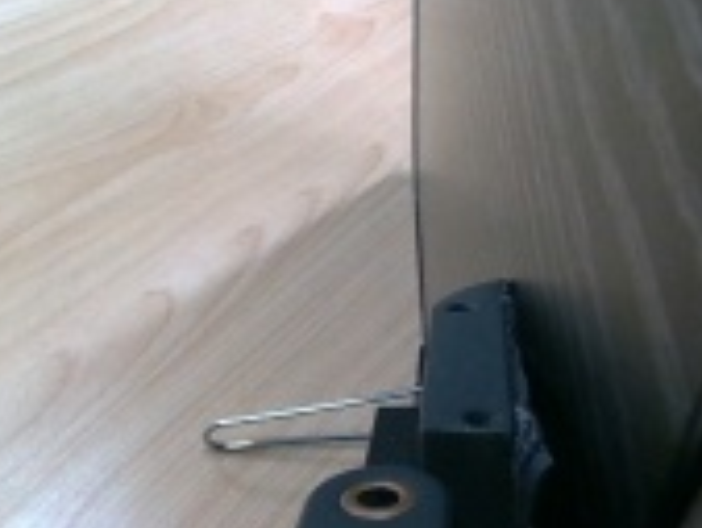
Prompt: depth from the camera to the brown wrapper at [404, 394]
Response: This photo doesn't show any brown wrapper.

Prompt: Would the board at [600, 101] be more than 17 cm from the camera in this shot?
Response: Nope.

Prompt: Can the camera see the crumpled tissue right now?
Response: Nope.

